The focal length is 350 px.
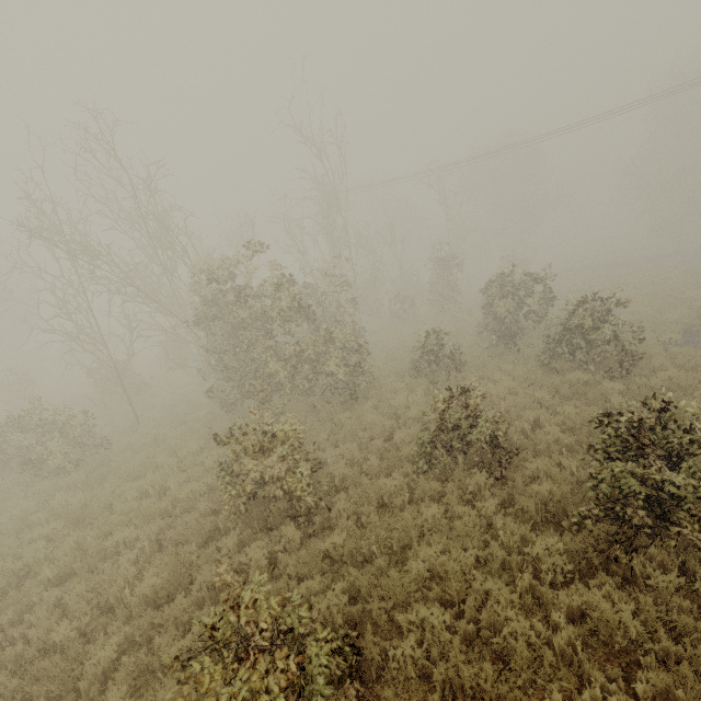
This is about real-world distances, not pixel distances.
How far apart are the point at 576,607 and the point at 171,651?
18.6ft

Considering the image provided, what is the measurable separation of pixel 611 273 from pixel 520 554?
1247 inches

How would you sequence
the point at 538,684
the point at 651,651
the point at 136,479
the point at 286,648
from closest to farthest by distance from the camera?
1. the point at 286,648
2. the point at 651,651
3. the point at 538,684
4. the point at 136,479

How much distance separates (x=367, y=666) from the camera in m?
4.75

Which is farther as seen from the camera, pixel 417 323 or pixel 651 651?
pixel 417 323

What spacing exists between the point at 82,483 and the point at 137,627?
798 cm

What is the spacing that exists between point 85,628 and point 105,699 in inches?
75.3

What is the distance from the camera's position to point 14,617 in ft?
21.7

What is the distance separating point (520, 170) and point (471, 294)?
22171 mm

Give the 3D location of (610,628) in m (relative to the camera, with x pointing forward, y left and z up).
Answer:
(4.46, -3.31, -3.53)

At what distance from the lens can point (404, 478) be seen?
852cm

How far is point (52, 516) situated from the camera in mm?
9570

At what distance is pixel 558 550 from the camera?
5656 millimetres

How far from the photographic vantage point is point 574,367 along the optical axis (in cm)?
1212

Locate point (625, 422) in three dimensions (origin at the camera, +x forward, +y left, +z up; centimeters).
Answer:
(552, -434, -113)

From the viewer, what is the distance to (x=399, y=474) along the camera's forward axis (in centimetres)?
850

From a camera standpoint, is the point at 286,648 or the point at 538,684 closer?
the point at 286,648

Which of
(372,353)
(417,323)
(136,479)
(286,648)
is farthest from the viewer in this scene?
(417,323)

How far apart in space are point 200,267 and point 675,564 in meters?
15.1

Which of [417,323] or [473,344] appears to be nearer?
[473,344]

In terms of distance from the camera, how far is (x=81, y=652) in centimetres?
595
